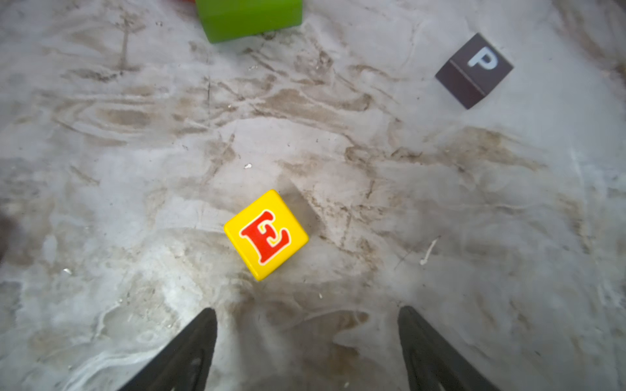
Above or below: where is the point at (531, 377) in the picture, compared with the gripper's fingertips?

Below.

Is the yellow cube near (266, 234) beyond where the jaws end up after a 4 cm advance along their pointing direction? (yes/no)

No.

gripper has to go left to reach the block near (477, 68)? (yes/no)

No.

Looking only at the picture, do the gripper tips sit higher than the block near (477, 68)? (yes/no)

No.

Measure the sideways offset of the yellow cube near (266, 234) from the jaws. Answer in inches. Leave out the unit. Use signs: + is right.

-0.8

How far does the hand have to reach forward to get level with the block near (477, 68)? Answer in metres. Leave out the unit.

0.085

